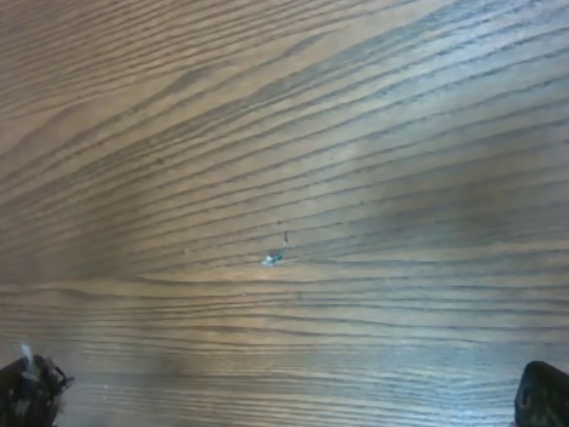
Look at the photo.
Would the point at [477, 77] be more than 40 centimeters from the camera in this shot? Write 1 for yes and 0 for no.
0

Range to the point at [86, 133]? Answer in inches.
That's 12 inches.

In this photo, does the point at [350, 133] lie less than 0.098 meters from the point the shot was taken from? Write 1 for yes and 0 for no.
0

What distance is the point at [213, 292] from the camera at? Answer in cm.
The camera is 30 centimeters from the point at [213, 292].

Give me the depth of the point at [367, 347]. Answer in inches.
I'd say 10 inches.

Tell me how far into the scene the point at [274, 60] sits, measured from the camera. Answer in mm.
I'd say 252 millimeters.

